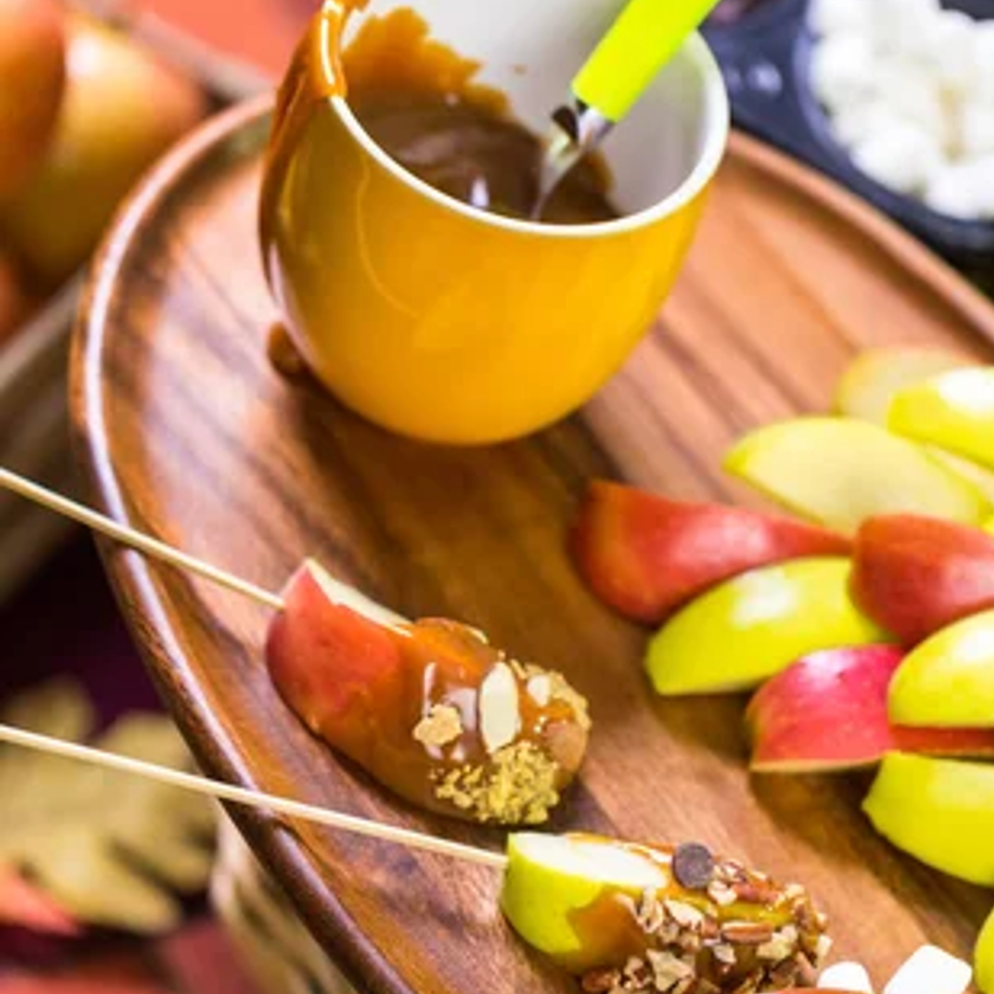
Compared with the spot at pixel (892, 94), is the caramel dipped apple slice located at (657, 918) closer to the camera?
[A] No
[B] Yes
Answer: [B]
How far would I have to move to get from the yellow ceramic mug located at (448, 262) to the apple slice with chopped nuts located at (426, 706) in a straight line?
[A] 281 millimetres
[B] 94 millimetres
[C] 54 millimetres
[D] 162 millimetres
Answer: [B]
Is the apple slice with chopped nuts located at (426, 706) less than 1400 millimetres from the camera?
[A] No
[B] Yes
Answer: [B]
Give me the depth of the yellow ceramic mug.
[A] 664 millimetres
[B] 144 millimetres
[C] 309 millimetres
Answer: [A]
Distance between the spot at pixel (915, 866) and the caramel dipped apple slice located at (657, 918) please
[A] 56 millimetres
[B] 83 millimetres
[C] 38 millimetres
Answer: [B]
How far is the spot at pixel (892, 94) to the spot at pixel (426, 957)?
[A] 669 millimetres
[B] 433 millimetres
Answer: [B]
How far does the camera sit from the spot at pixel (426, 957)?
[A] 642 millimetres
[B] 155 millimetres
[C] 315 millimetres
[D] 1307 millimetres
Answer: [A]
